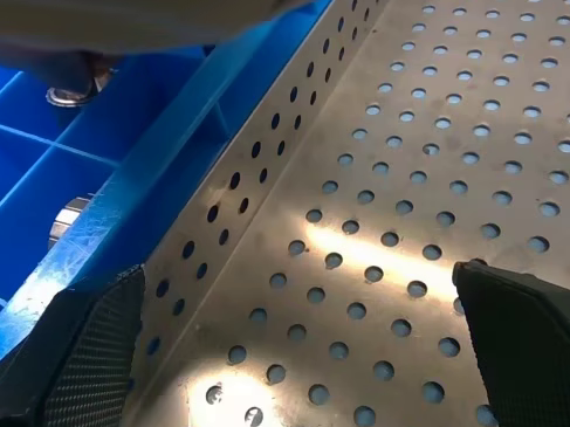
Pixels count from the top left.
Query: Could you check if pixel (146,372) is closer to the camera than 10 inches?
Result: yes
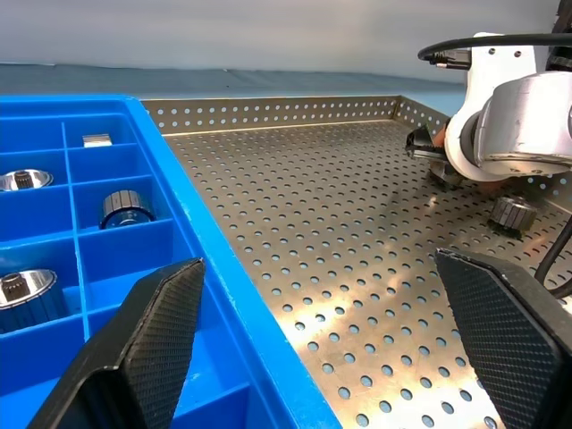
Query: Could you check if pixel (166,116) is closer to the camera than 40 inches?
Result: yes
